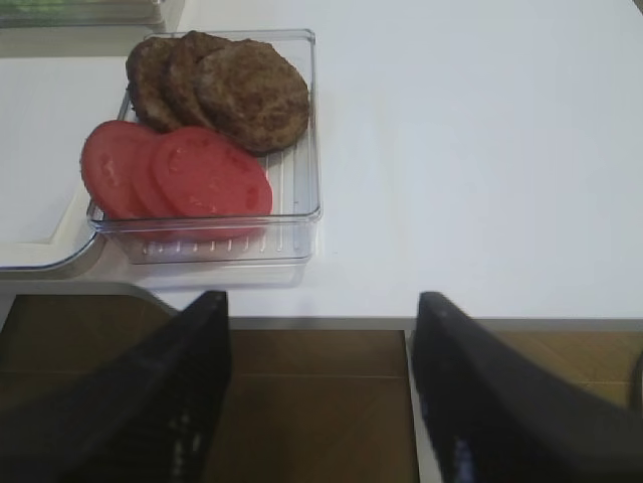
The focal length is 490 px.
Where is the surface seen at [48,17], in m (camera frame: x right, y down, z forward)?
(-0.245, -0.185, 0.439)

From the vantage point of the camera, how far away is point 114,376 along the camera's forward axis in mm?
77

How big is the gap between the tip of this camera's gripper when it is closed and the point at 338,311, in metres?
0.18

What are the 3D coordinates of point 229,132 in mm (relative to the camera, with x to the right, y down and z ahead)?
(-66, -66, 344)

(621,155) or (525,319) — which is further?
(621,155)

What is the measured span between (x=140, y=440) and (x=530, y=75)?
456 millimetres

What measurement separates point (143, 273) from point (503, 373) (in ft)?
0.90

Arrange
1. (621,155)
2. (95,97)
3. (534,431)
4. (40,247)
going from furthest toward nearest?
(95,97), (621,155), (40,247), (534,431)

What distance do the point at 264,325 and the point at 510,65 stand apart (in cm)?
32.6

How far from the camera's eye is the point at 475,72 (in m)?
0.44

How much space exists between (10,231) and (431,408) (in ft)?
1.08

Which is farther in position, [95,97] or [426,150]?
[95,97]

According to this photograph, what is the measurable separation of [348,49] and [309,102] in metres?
0.10

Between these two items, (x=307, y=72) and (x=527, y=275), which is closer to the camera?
(x=527, y=275)

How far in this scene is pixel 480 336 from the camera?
0.09 metres

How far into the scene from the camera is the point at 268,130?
13.97 inches

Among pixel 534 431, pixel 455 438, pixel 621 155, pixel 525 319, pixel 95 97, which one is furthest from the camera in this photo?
pixel 95 97

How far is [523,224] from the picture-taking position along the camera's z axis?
0.34m

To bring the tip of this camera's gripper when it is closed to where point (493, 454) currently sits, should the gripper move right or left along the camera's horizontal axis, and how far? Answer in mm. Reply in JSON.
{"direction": "right", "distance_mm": 25}

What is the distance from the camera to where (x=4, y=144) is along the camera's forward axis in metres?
0.38

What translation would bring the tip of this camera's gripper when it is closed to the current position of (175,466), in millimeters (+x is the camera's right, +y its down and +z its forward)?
(-25, 15, -39)

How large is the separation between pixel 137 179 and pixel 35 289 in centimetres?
9.7

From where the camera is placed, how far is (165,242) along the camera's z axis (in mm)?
303

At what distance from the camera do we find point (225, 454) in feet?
3.18

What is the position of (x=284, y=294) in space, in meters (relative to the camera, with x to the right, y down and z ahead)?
(-0.025, 0.043, 0.306)

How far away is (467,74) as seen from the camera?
440 millimetres

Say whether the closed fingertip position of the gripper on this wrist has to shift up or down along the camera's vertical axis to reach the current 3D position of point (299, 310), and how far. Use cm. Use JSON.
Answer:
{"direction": "down", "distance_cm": 2.6}
